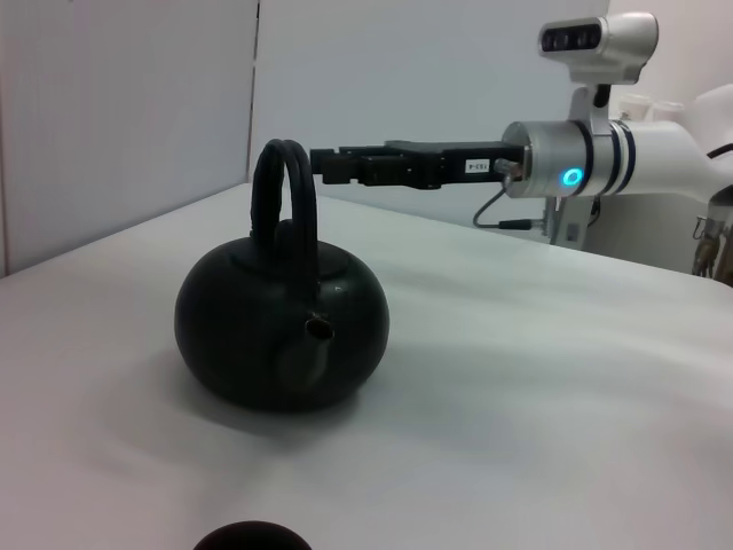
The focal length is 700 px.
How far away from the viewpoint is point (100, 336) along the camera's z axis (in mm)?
481

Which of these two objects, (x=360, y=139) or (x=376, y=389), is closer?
(x=376, y=389)

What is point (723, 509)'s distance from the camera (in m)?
0.387

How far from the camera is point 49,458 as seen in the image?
0.356 m

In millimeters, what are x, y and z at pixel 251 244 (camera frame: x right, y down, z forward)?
(-66, -20, 426)

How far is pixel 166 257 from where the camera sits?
0.633m

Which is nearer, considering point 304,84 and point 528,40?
point 528,40

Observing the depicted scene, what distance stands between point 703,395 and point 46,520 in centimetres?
43.6

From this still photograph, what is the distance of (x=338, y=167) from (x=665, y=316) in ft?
1.195

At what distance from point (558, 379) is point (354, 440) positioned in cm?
17.9

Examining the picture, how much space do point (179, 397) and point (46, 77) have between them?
0.288 metres

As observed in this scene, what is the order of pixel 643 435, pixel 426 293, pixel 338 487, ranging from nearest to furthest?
pixel 338 487, pixel 643 435, pixel 426 293

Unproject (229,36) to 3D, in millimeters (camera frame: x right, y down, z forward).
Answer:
(-145, -271, 788)

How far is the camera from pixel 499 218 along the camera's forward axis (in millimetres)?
842

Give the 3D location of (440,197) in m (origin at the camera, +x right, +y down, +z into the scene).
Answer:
(0.100, -0.098, 0.855)

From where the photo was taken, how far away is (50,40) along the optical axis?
538 mm

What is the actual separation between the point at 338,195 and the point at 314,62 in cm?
16.5

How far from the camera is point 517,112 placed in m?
0.795

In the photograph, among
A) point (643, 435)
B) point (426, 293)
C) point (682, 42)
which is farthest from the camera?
point (682, 42)

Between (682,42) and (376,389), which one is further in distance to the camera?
(682,42)

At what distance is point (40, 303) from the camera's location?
1.694 ft

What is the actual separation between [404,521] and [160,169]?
1.629 ft

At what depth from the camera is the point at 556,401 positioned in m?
0.475
